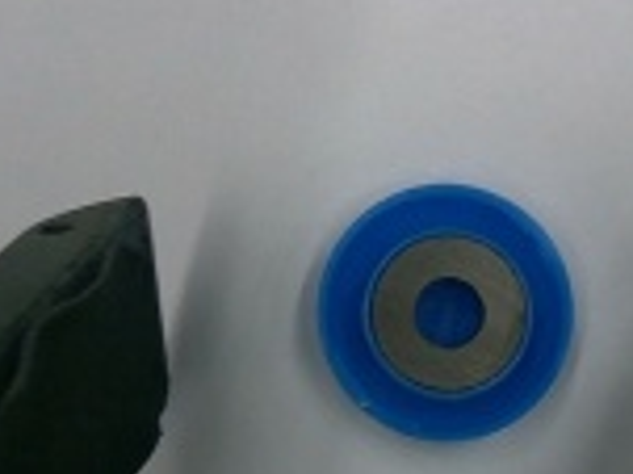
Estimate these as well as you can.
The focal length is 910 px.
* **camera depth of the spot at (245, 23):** 4.5 in
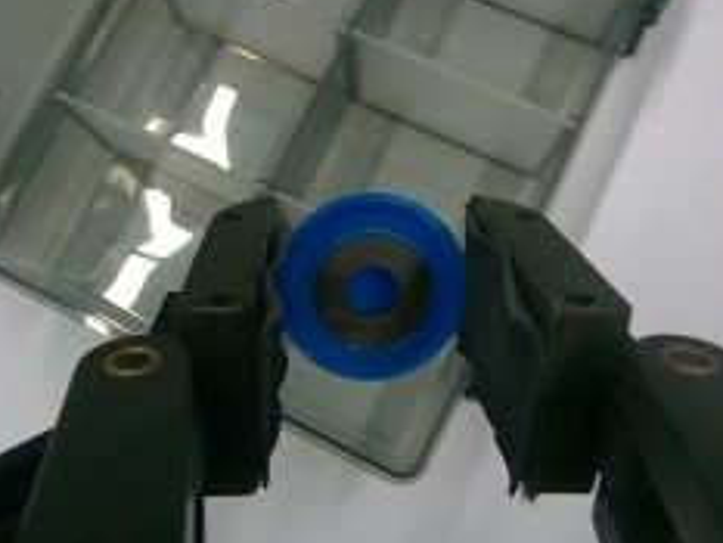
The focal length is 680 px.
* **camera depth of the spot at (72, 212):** 8.4 in
